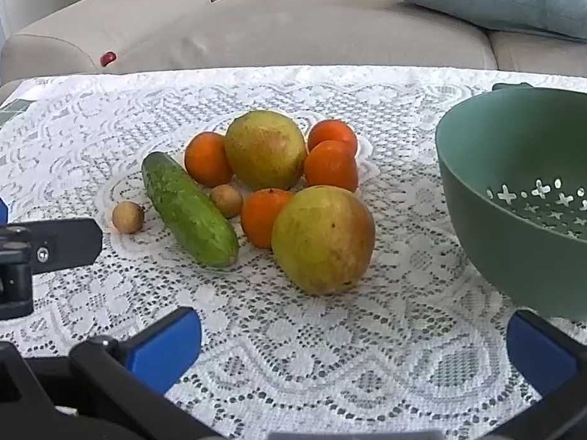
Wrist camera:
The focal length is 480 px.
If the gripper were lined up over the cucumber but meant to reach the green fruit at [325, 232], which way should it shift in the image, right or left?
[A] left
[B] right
B
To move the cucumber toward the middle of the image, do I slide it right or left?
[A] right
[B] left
A
